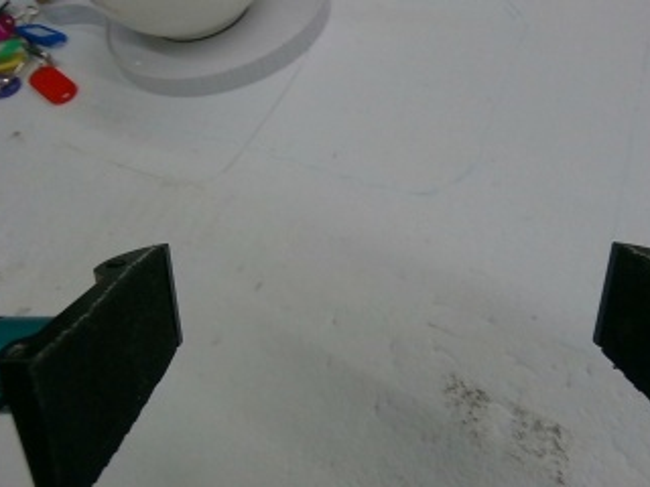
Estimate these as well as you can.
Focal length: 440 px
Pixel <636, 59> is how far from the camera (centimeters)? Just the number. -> 25.1
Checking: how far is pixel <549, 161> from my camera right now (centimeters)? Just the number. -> 22.7
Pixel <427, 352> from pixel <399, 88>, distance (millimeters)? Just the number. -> 164
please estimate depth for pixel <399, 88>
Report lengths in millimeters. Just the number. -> 270
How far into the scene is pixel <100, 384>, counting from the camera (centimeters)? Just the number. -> 6.8
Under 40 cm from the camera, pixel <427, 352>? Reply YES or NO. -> YES
